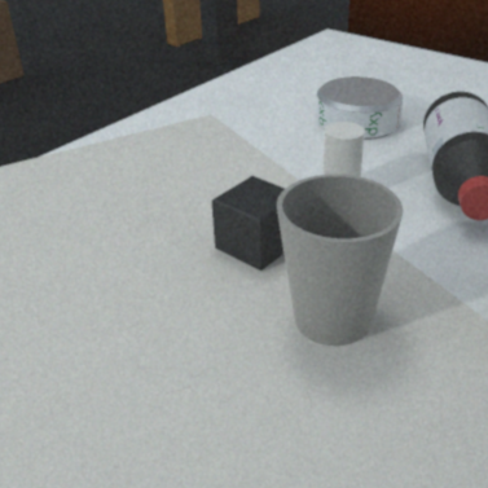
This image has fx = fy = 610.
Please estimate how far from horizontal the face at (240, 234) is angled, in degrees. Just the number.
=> 90
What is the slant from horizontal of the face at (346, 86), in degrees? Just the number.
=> 0
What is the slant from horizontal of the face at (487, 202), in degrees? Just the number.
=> 90
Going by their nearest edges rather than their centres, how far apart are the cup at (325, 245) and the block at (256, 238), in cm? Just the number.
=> 3
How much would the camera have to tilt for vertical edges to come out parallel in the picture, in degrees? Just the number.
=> 36
